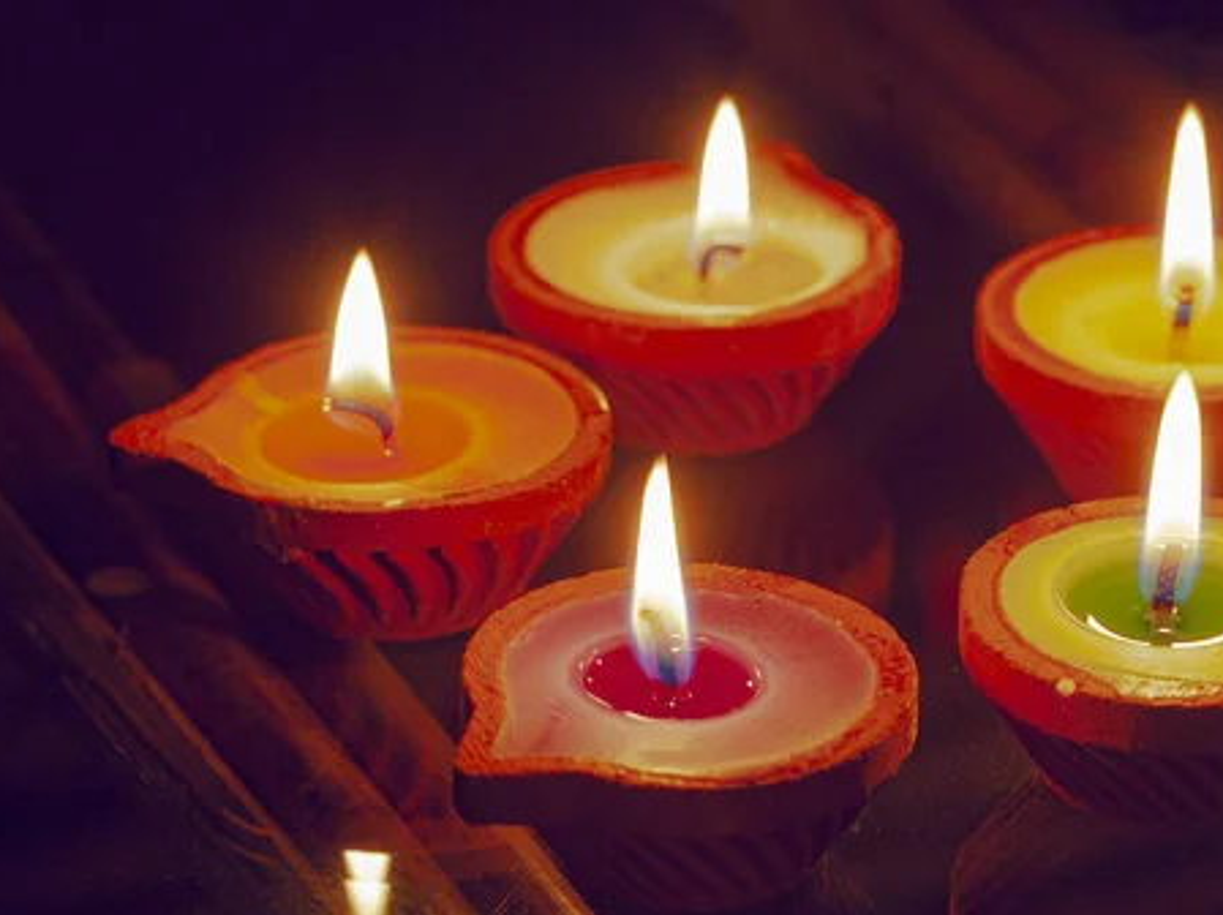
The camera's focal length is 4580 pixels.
Estimate the actual length of the orange wax located at (350, 458).
a. 2.4 in
b. 4.3 in
Answer:
a
How wide does the red clay lamp located at (388, 467) measure?
a. 0.9 in
b. 2.9 in
c. 1.7 in
Answer:
b
Depth reading at the orange wax located at (350, 458)?
a. 27.0 in
b. 53.1 in
c. 37.8 in
Answer:
a
